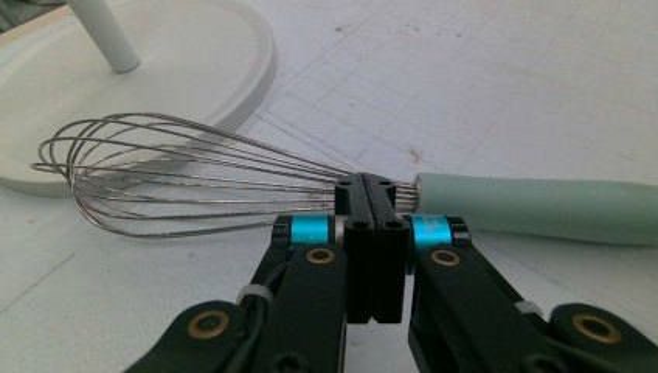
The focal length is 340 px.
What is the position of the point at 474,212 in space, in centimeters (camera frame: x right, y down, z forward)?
(5.9, 1.0, 13.8)

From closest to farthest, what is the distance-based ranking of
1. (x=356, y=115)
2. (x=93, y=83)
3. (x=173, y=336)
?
(x=173, y=336) → (x=356, y=115) → (x=93, y=83)

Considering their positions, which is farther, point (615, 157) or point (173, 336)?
point (615, 157)

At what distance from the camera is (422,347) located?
71mm

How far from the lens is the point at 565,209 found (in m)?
0.13

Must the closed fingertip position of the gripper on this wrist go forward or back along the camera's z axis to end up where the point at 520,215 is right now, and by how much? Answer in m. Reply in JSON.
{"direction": "forward", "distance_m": 0.023}

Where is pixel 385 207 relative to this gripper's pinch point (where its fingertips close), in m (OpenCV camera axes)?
(0.005, -0.002, -0.026)

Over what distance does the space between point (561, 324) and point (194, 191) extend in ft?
0.56

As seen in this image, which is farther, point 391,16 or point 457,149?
point 391,16

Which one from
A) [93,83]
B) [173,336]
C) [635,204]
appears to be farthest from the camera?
[93,83]

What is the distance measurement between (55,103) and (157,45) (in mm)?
80

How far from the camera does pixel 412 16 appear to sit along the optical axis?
264 mm

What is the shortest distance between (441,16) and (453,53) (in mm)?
50

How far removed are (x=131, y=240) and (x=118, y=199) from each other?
0.03 metres

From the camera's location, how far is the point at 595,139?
0.18m

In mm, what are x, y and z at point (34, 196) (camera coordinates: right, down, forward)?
(-166, 6, 189)

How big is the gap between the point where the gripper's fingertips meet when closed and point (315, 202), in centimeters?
5.8

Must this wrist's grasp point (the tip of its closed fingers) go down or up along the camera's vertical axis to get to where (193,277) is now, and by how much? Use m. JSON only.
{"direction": "down", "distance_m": 0.034}

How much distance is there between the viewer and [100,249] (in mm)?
166

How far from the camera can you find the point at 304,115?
0.21 m

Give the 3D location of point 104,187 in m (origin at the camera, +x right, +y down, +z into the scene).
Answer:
(-0.124, 0.000, 0.185)

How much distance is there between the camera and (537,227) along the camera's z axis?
0.455 feet

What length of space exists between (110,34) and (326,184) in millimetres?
174

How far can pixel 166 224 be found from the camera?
170 mm

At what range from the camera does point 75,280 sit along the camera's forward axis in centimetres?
15.7

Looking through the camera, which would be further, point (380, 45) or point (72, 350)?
point (380, 45)

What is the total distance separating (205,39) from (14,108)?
13.6 centimetres
